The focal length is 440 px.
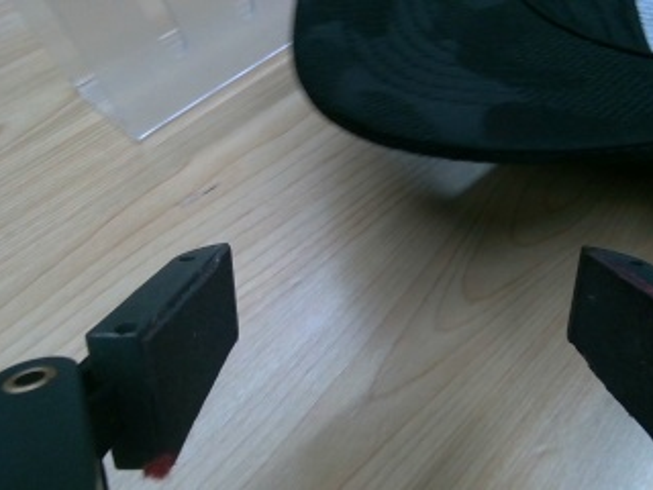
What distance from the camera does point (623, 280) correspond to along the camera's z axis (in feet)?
0.255

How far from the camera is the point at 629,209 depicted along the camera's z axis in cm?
21.2

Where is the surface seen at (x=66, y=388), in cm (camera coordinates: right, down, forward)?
(-3.4, 1.9, 6.1)

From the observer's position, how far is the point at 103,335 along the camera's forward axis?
67mm

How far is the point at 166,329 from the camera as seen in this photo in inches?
2.85

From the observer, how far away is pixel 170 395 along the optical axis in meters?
0.074

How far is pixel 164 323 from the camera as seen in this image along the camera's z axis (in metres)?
0.072

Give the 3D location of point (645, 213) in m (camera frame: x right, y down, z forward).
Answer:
(0.161, -0.016, 0.210)

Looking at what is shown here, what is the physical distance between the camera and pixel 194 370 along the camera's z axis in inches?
3.26

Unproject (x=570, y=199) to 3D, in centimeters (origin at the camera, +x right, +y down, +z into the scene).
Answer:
(12.6, -2.4, 21.9)

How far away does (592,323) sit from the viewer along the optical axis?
8.7 cm

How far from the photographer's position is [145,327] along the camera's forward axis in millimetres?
68
